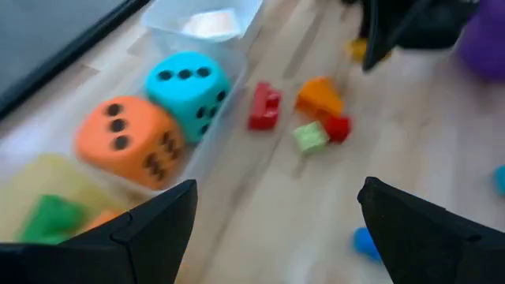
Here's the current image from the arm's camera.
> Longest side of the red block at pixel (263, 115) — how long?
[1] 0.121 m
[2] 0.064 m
2
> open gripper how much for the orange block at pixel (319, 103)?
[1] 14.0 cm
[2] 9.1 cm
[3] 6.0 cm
3
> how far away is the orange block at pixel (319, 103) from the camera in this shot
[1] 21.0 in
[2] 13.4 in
2
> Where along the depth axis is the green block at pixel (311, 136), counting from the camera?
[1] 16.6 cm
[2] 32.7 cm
2
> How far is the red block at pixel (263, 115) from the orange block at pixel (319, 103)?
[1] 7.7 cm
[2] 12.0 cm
1
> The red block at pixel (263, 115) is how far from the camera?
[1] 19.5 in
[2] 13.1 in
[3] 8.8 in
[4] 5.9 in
2
